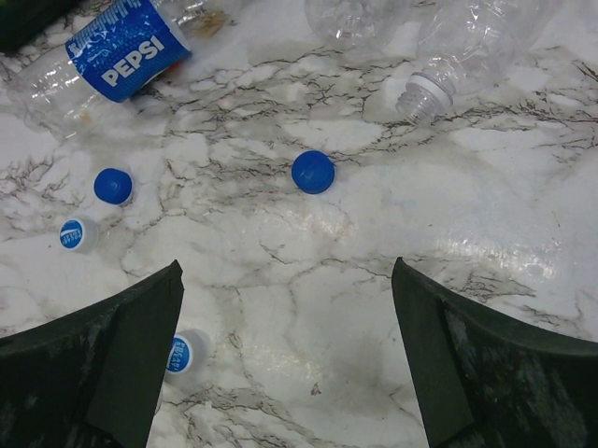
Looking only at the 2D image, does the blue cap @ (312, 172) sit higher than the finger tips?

Yes.

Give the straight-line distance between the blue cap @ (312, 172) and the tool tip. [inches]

approx 5 in

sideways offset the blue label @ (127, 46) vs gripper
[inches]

5 in to the left, roughly.

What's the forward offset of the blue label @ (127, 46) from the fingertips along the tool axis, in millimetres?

Around 201 mm forward.

